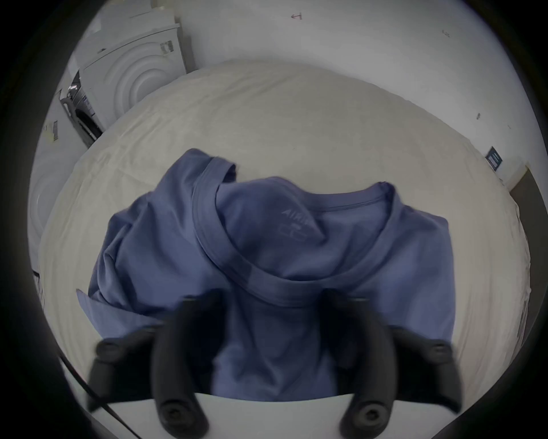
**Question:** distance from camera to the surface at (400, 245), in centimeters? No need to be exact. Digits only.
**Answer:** 13

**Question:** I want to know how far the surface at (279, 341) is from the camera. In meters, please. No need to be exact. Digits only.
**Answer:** 0.11

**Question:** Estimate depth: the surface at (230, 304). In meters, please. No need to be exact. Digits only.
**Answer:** 0.12

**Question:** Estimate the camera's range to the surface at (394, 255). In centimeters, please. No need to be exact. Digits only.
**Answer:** 13

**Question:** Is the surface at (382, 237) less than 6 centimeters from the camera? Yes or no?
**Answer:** no

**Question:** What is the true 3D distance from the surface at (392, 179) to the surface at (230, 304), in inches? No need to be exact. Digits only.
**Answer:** 9

